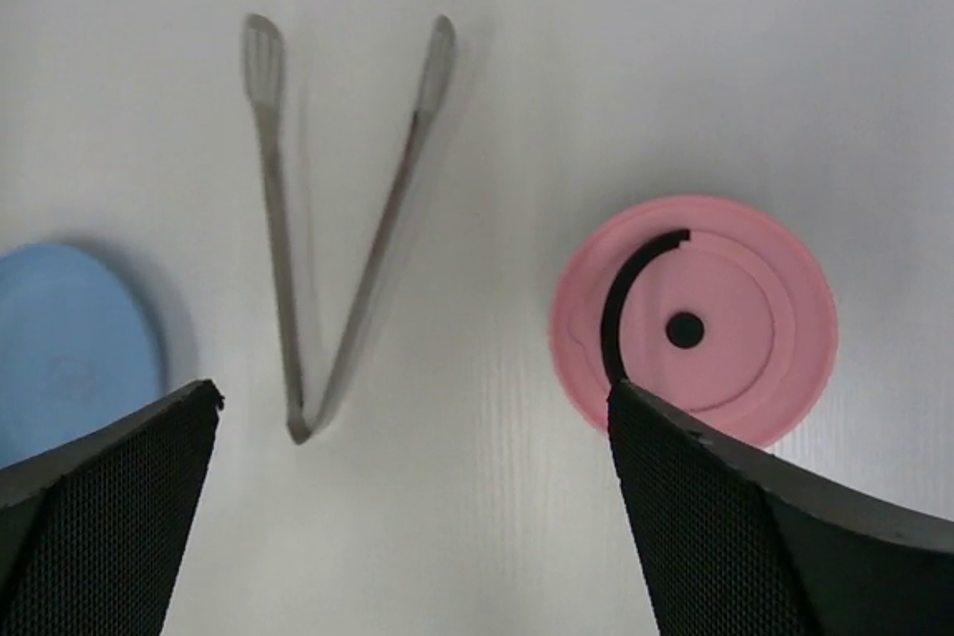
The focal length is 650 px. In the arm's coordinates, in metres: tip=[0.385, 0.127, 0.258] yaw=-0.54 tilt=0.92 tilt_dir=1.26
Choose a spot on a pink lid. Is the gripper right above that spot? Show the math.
Pink lid: at (727, 322)
Spot straight below the gripper: (535, 342)
Error right in the picture ≈ 0.095 m
Error up in the picture ≈ 0.014 m
Picture right, in the arm's axes = (cos(yaw), sin(yaw)) = (cos(-0.54), sin(-0.54)) = (0.858, -0.514)
Picture up, in the arm's axes = (-sin(yaw), cos(yaw)) = (0.514, 0.858)
Move = error right · picture right + error up · picture up = 0.095 · (0.858, -0.514) + 0.014 · (0.514, 0.858) = (0.089, -0.037) m
New position = tip + move = (0.385, 0.127) + (0.089, -0.037) = (0.474, 0.090) m
Distance to move = √(0.089² + (-0.037)²) = 0.096 m
Lined up (within 0.02 m)? 0.096 ≥ 0.02, so no
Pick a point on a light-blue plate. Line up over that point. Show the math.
Light-blue plate: at (53, 353)
Spot straight below the gripper: (535, 342)
Error right in the picture ≈ -0.361 m
Error up in the picture ≈ -0.015 m
Picture right, in the arm's axes = (cos(yaw), sin(yaw)) = (cos(-0.54), sin(-0.54)) = (0.858, -0.514)
Picture up, in the arm's axes = (-sin(yaw), cos(yaw)) = (0.514, 0.858)
Move = error right · picture right + error up · picture up = -0.361 · (0.858, -0.514) + (-0.015) · (0.514, 0.858) = (-0.317, 0.173) m
New position = tip + move = (0.385, 0.127) + (-0.317, 0.173) = (0.068, 0.300) m
Distance to move = √((-0.317)² + 0.173²) = 0.361 m
Lined up before the move (within 0.02 m)? 0.361 ≥ 0.02, so no
